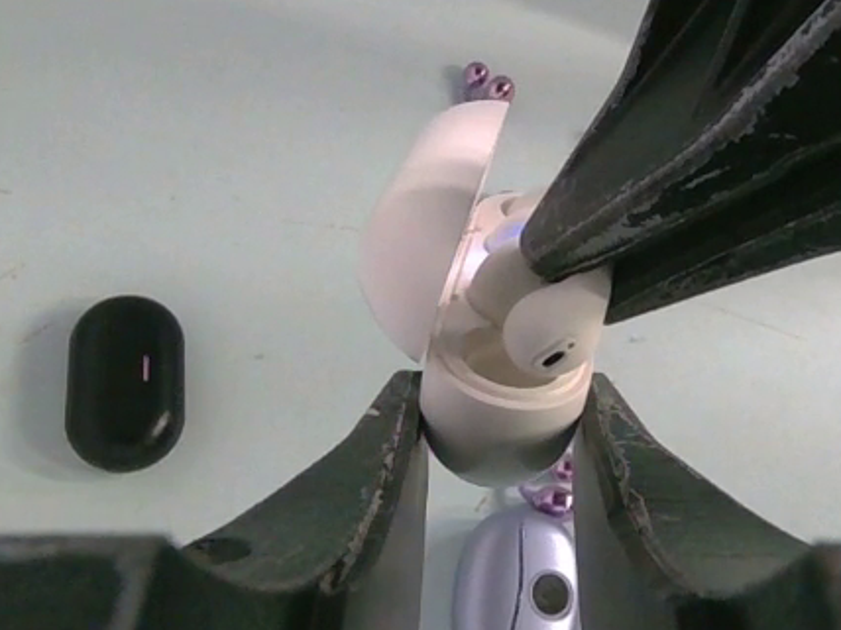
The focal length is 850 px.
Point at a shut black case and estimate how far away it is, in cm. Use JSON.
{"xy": [126, 379], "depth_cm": 30.2}
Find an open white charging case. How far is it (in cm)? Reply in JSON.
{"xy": [496, 438], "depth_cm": 11.7}
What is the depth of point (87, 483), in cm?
30.3
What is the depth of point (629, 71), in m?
0.12
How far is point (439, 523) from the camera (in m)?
0.33
